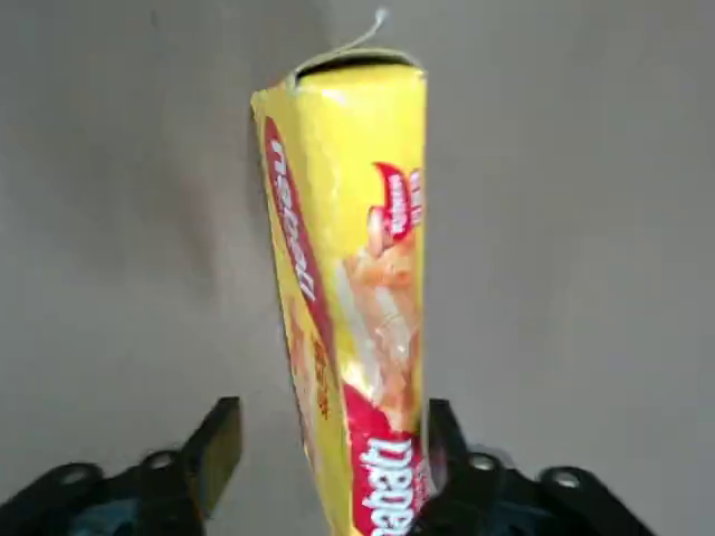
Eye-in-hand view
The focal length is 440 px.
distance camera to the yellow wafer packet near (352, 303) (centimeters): 11
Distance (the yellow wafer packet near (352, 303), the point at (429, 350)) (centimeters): 14
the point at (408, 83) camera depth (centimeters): 9
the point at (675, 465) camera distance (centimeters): 32
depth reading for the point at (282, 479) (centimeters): 25
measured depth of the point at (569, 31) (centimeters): 20
